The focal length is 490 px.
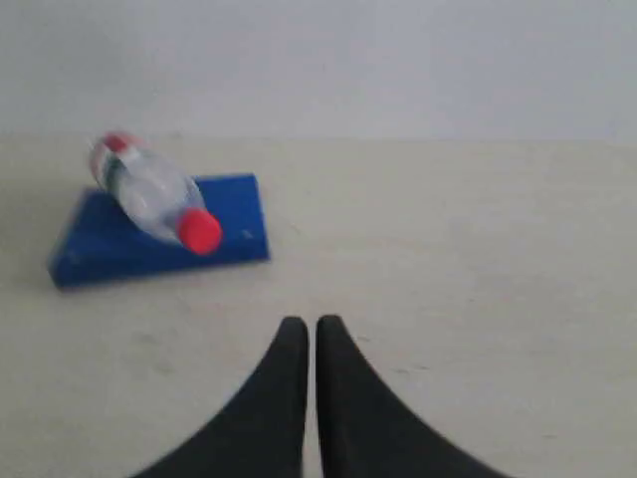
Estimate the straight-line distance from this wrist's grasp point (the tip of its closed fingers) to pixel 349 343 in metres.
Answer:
0.022

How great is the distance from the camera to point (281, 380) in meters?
0.086

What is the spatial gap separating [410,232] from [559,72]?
1.012ft

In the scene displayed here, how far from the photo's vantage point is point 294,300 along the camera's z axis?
0.412 meters

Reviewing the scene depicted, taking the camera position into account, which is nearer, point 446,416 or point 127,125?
point 446,416

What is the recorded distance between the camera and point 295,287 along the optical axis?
42.5 cm

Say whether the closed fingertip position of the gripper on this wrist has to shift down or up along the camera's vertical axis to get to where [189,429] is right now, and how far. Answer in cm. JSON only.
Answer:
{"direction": "down", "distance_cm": 10.3}

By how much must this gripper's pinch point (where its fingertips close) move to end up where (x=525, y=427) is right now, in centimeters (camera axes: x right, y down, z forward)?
(12.9, 9.7, 18.5)

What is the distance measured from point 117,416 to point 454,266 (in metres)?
0.294

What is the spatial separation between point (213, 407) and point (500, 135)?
1.711 ft

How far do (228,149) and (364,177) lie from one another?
199 millimetres

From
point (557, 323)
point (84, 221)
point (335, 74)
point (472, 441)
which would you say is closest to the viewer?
point (472, 441)

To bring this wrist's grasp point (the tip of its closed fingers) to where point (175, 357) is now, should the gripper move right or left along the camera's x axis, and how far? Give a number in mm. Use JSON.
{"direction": "left", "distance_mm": 104}

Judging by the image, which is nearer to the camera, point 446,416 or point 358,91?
point 446,416

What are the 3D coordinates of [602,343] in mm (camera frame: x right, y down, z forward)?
(208, 91, 361)

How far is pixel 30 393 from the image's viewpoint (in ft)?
1.127

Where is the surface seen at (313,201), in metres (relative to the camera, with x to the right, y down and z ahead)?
(-0.004, -0.018, 0.547)

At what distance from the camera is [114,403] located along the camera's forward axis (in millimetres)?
334

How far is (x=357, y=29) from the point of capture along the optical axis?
23.45 inches

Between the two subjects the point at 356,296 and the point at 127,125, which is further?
the point at 127,125

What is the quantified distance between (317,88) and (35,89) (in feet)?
1.245

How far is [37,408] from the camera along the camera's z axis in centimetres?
33.3

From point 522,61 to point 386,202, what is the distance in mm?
256

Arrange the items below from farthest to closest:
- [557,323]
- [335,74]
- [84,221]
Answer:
[335,74] → [84,221] → [557,323]

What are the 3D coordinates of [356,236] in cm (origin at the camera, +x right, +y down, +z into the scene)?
(4.0, 1.8, 48.7)

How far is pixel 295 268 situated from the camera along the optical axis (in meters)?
0.448

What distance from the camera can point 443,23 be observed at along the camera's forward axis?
1.921 ft
